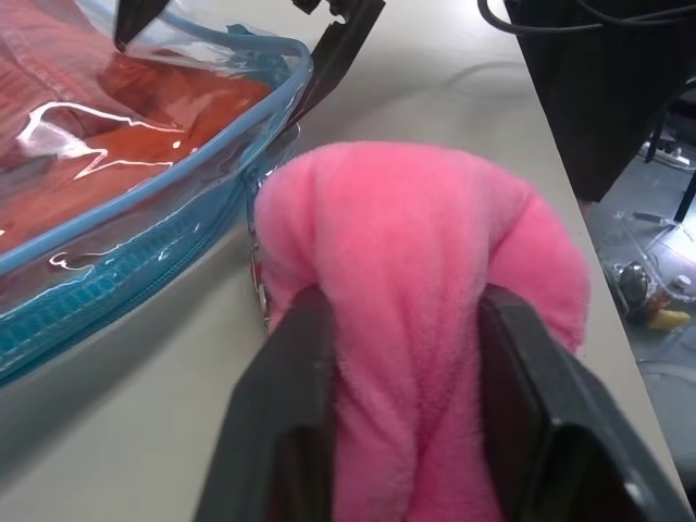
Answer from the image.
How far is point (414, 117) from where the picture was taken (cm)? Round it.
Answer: 26 cm
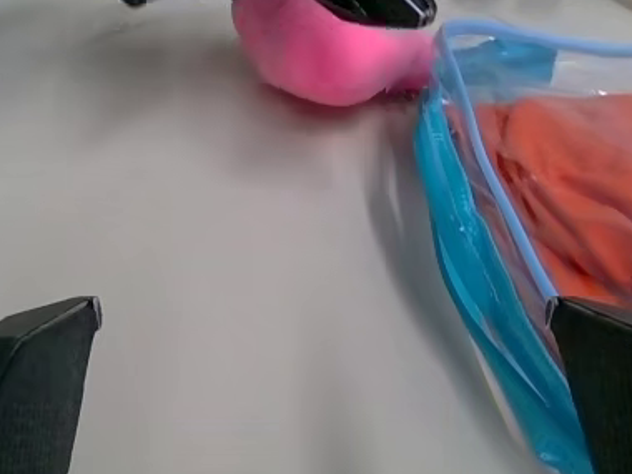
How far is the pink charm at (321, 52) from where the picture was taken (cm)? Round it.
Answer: 26 cm
